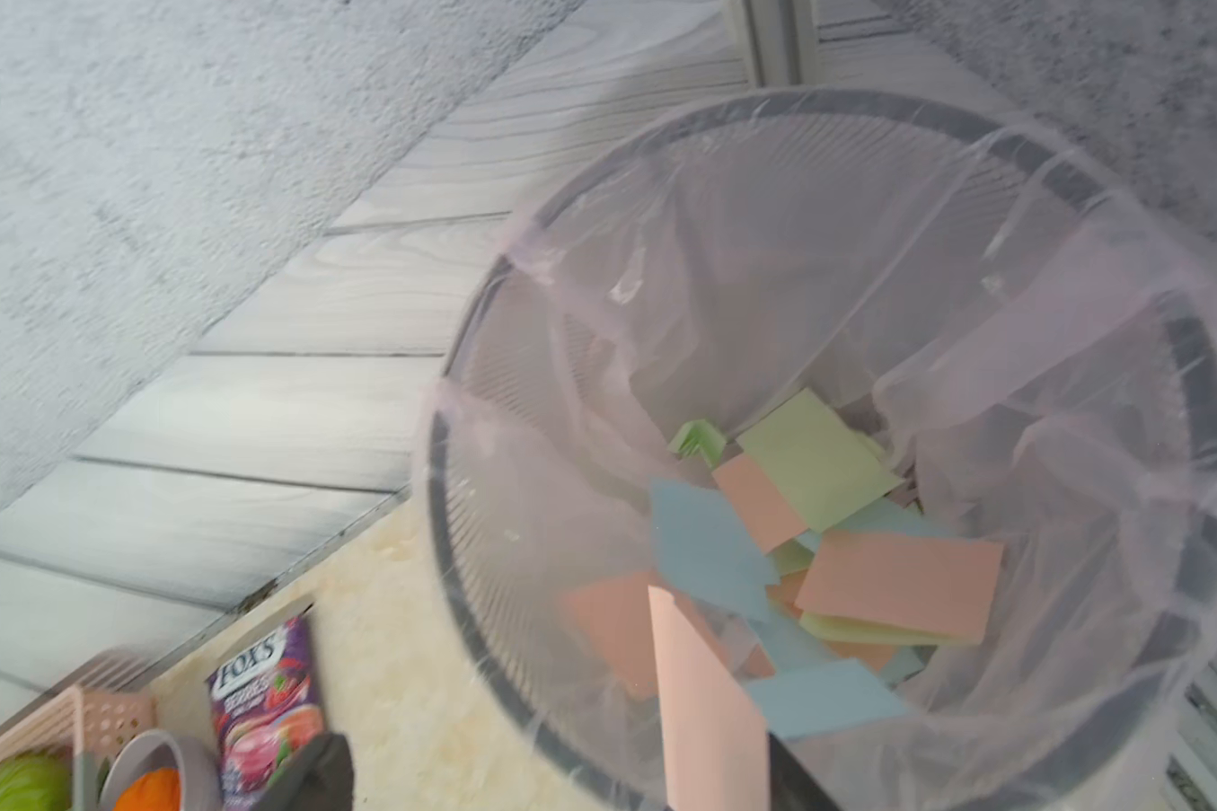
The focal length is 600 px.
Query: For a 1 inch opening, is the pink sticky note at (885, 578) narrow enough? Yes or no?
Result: No.
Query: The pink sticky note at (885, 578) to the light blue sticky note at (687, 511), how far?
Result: 3.7 inches.
